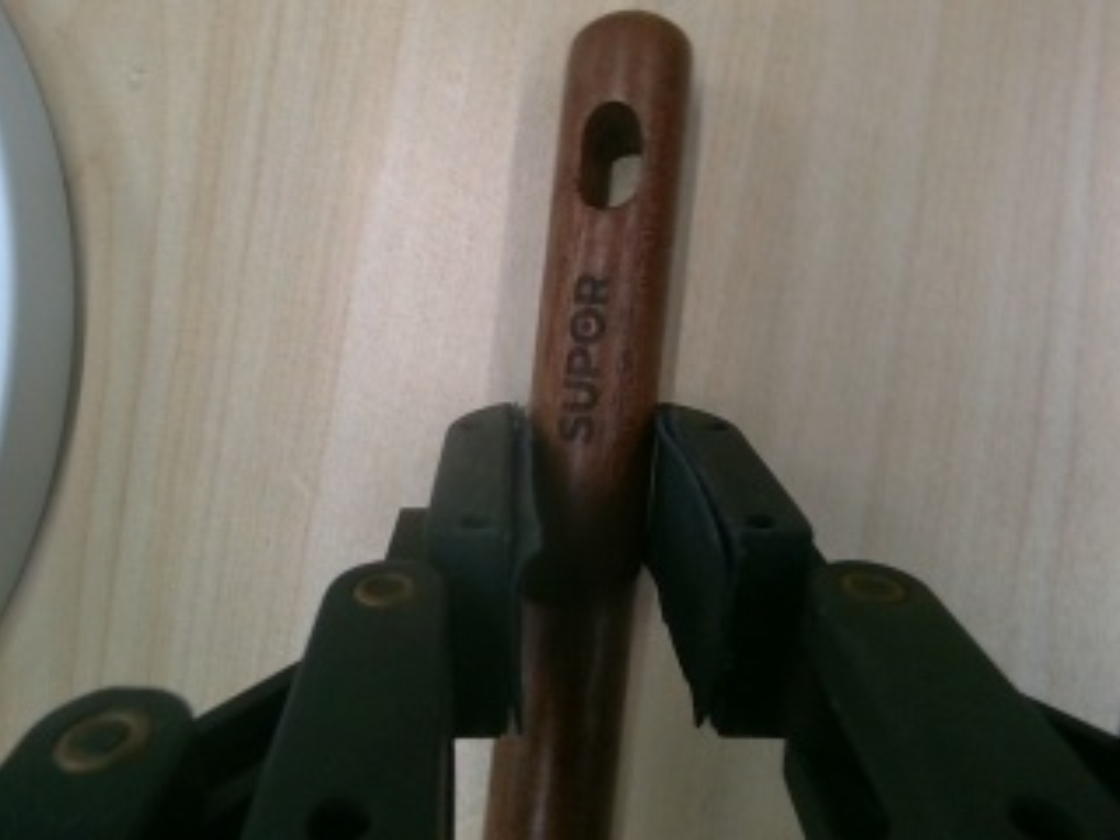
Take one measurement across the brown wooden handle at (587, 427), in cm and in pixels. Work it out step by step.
True size ≈ 1.5 cm
Edge pixels: (530, 421), (649, 434)
Size in the image = √((649 - 530)² + (434 - 421)²) = 120 px
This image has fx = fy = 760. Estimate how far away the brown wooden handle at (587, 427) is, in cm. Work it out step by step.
Distance from the camera = focal length · true size / size in the image = 760 · 1.5 / 120 = 9.5 cm
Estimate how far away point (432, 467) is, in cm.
11.9
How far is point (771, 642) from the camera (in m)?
0.073
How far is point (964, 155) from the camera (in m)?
0.113
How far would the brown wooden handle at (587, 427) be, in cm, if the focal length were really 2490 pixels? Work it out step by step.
Distance from the camera = focal length · true size / size in the image = 2490 · 1.5 / 120 = 31.1 cm
